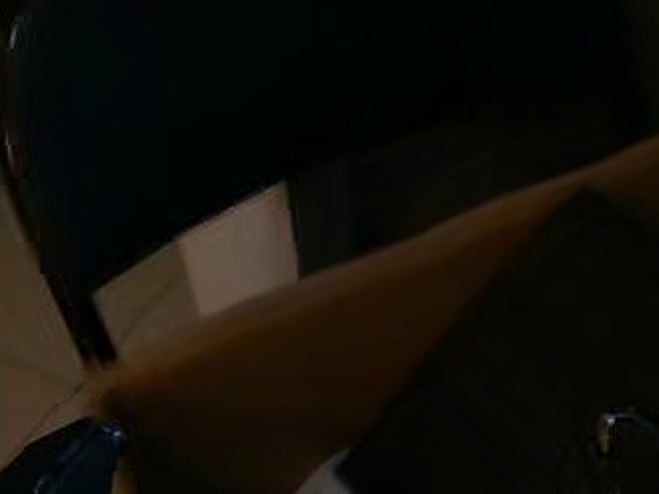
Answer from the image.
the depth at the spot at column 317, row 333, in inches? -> about 16.9 inches
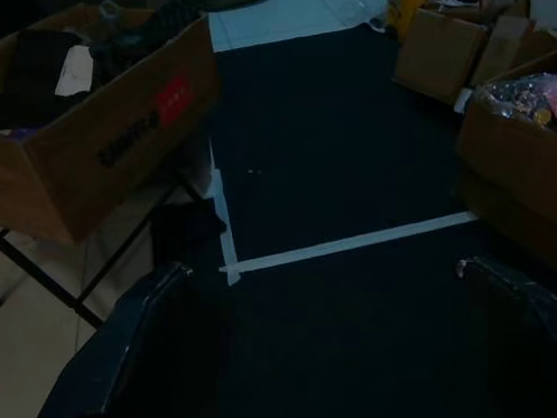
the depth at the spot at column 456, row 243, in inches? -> about 44.3 inches
